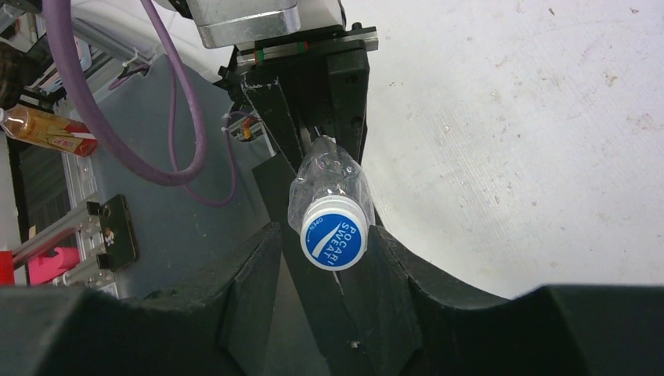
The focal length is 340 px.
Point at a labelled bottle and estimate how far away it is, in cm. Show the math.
Position in the image: (54, 132)
Opposite edges: (43, 147), (52, 114)
Size in pixels = √((52 - 43)² + (147 - 114)²) = 34 px
Physical size ≈ 6.8 cm
Depth = focal length · physical size / size in pixels = 340 · 6.8 / 34 = 68.0 cm
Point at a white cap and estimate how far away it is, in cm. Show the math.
Position in the image: (335, 229)
Opposite edges: (327, 270), (342, 196)
Size in pixels = √((342 - 327)² + (270 - 196)²) = 76 px
Physical size ≈ 3.3 cm
Depth = focal length · physical size / size in pixels = 340 · 3.3 / 76 = 14.8 cm
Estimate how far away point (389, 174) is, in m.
0.519
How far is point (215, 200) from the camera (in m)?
0.626
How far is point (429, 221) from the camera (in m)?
0.486
